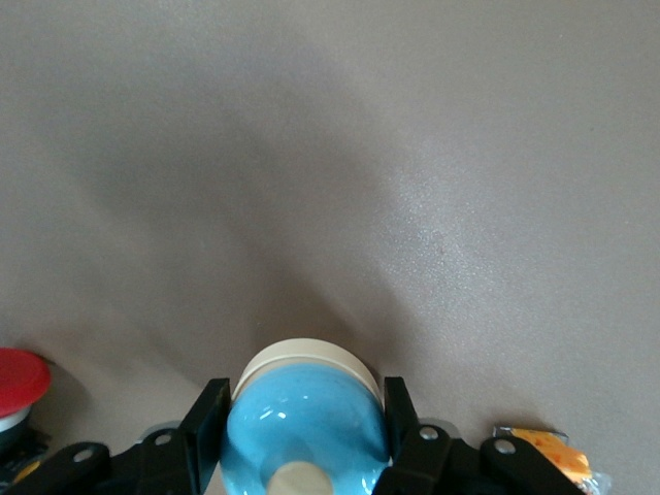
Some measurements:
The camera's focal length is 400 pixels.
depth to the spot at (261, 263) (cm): 15.9
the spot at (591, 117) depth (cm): 14.9
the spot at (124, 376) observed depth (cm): 16.7
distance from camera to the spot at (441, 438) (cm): 11.0
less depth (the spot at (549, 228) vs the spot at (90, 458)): spot at (90, 458)
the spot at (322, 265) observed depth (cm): 15.9
